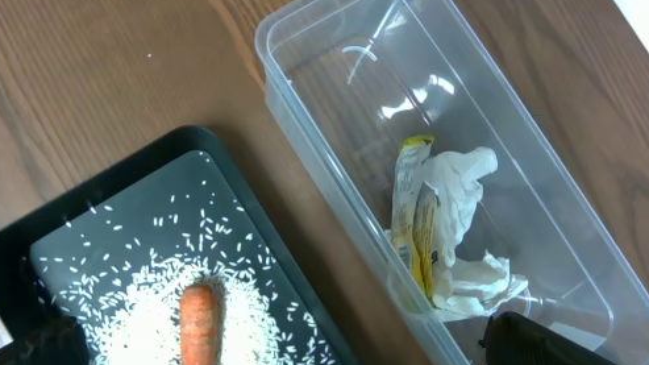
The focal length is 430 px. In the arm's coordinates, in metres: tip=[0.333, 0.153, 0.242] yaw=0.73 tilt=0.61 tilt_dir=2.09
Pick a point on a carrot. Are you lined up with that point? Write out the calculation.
Carrot: at (199, 316)
Going straight down, the gripper lands at: (235, 272)
Gap right in the image ≈ -0.027 m
Gap up in the image ≈ -0.031 m
Image right, in the arm's axes = (cos(yaw), sin(yaw)) = (cos(0.73), sin(0.73)) = (0.745, 0.667)
Image up, in the arm's axes = (-sin(yaw), cos(yaw)) = (-0.667, 0.745)
Move = gap right × image right + gap up × image up = -0.027 × (0.745, 0.667) + (-0.031) × (-0.667, 0.745) = (0.001, -0.041) m
New position = tip + move = (0.333, 0.153) + (0.001, -0.041) = (0.334, 0.112) m
Length of the move = √(0.001² + (-0.041)²) = 0.041 m
Lined up (within 0.02 m)? 0.041 ≥ 0.02, so no
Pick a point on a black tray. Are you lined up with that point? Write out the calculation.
Black tray: at (19, 280)
Going straight down, the gripper lands at: (235, 272)
Gap right in the image ≈ -0.162 m
Gap up in the image ≈ -0.008 m
Image right, in the arm's axes = (cos(yaw), sin(yaw)) = (cos(0.73), sin(0.73)) = (0.745, 0.667)
Image up, in the arm's axes = (-sin(yaw), cos(yaw)) = (-0.667, 0.745)
Move = gap right × image right + gap up × image up = -0.162 × (0.745, 0.667) + (-0.008) × (-0.667, 0.745) = (-0.115, -0.114) m
New position = tip + move = (0.333, 0.153) + (-0.115, -0.114) = (0.218, 0.039) m
Length of the move = √((-0.115)² + (-0.114)²) = 0.162 m
Lined up (within 0.02 m)? 0.162 ≥ 0.02, so no
